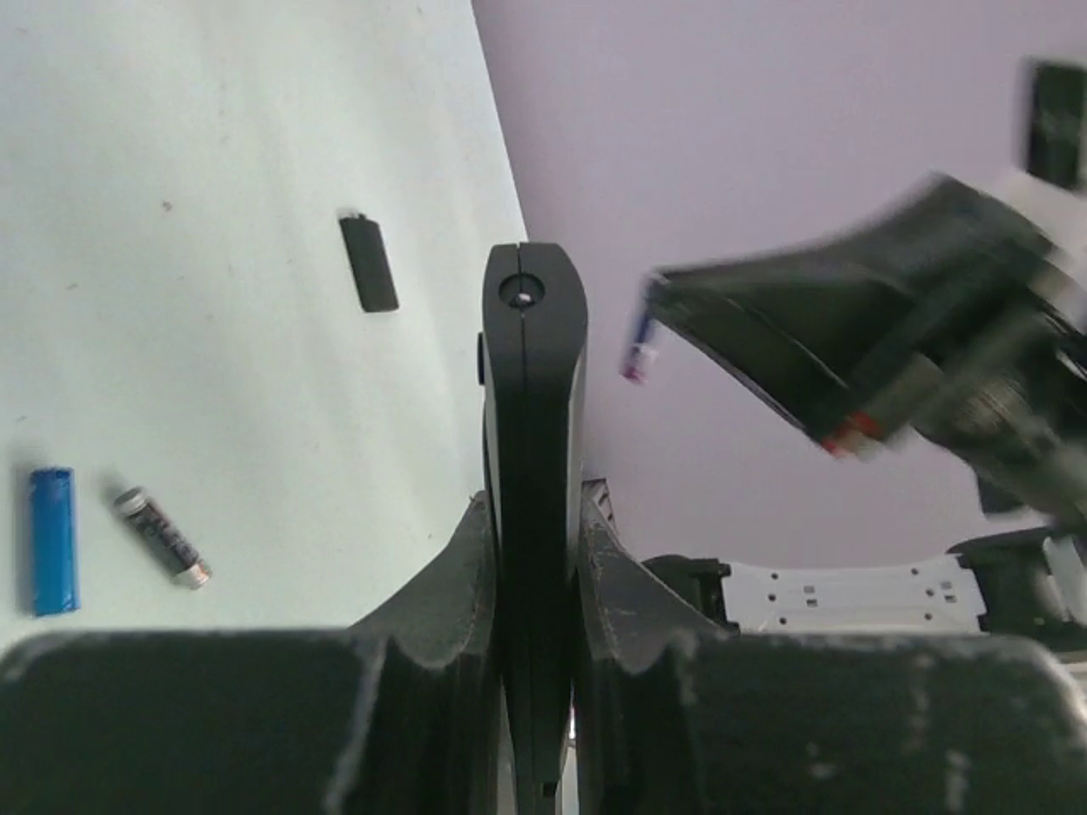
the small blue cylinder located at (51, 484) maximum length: 4.2 cm
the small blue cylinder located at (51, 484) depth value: 19.5 cm
